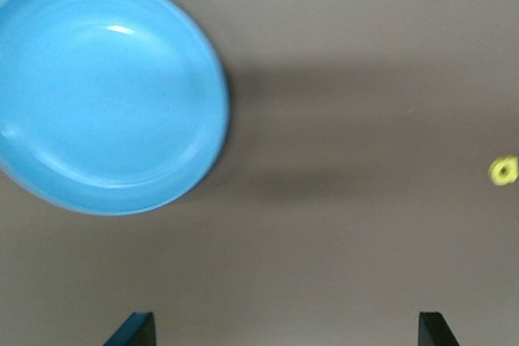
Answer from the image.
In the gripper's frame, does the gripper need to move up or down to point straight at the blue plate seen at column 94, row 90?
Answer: Up
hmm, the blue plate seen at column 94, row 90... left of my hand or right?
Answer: Left
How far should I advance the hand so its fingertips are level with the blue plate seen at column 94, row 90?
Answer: 0.215 m
